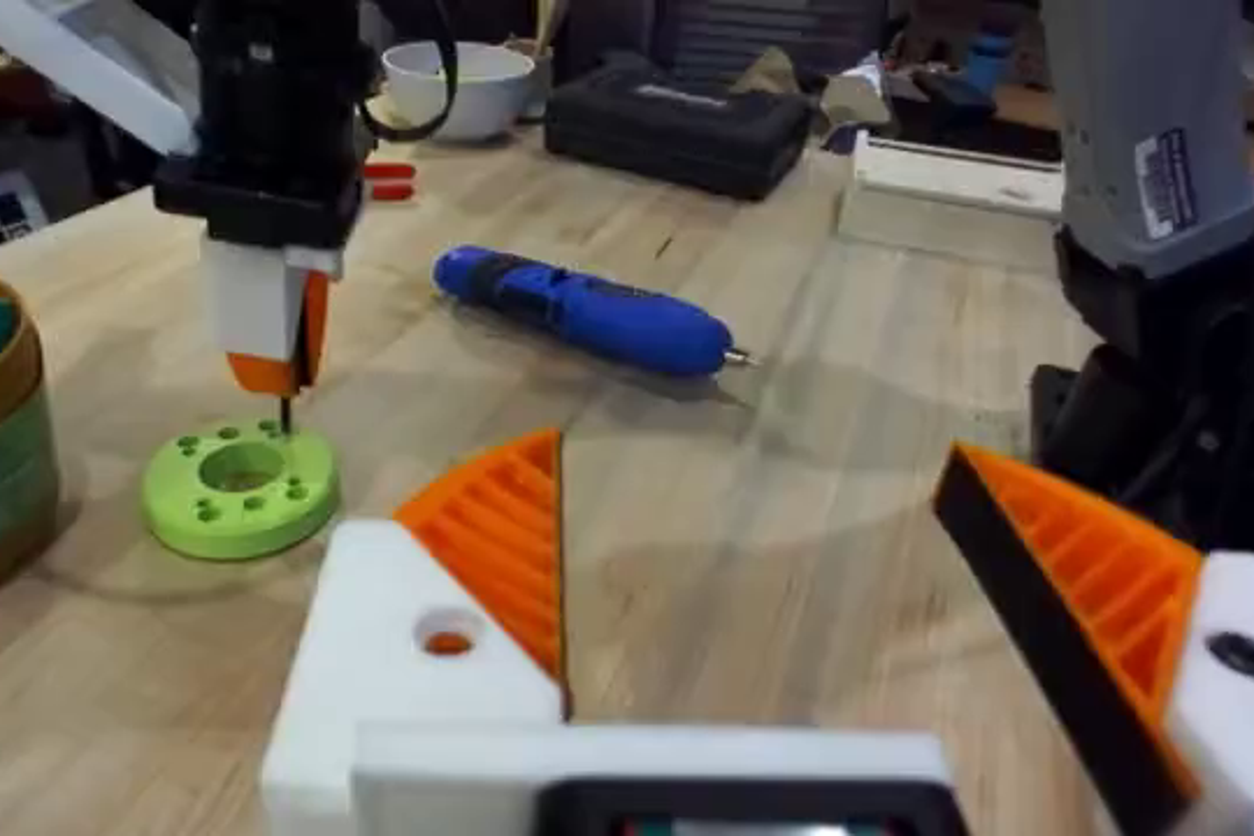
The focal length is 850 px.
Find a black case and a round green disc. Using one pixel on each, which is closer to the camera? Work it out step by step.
Black case: at (656, 126), depth: about 78.0 cm
Round green disc: at (238, 484), depth: about 41.6 cm
Compare the depths: 41.6 < 78.0
Closer to the camera: round green disc
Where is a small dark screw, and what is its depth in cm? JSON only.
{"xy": [1243, 653], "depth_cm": 13.9}
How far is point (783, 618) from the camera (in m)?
0.38
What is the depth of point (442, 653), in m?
0.14
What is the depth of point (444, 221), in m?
0.70
